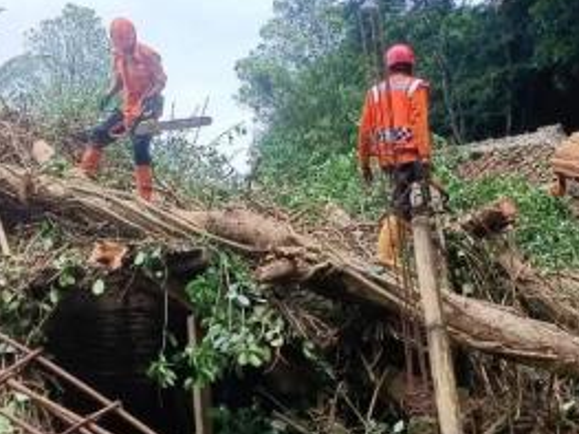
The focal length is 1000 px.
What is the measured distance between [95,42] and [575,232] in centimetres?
2070

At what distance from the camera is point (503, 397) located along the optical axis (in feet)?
19.8

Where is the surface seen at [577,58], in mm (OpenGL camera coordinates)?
(5170, 2845, -18510)

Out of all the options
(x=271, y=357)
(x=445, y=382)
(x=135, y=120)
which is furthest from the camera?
(x=135, y=120)

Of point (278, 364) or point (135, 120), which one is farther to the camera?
point (135, 120)

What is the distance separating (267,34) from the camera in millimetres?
26184

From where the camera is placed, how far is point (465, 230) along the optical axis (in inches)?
255

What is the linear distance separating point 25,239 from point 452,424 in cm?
350

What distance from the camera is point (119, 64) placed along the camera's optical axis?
789 centimetres

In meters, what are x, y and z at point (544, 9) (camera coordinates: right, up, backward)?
(4.41, 3.58, -17.81)

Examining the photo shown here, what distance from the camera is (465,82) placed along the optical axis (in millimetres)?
19710

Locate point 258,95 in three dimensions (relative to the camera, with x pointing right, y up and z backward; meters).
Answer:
(-0.68, 2.65, -22.06)

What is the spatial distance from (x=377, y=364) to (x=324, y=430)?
0.52m

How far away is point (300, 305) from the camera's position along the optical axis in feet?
20.2

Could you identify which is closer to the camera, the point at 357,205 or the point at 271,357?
the point at 271,357

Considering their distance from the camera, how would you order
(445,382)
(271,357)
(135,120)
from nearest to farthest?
(445,382) → (271,357) → (135,120)

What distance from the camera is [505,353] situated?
5591mm

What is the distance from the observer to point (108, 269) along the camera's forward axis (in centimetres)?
620

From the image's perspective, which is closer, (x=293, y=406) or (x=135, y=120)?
(x=293, y=406)

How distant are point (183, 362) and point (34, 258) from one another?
48.8 inches

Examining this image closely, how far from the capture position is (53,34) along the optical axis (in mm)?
29278

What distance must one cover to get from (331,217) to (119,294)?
1.83 meters

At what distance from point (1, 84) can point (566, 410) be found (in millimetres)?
20452
